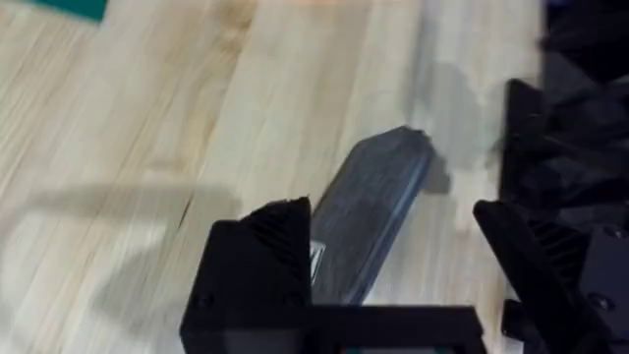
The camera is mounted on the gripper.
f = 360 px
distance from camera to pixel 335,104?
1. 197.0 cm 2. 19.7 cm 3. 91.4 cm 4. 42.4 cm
4. 42.4 cm
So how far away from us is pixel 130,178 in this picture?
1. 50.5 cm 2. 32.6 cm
2. 32.6 cm
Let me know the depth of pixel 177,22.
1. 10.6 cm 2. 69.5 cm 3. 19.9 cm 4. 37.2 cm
4. 37.2 cm
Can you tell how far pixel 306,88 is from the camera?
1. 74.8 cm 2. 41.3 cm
2. 41.3 cm
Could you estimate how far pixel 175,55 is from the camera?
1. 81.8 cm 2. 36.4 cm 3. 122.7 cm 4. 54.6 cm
2. 36.4 cm
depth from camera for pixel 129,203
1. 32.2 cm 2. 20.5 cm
1. 32.2 cm
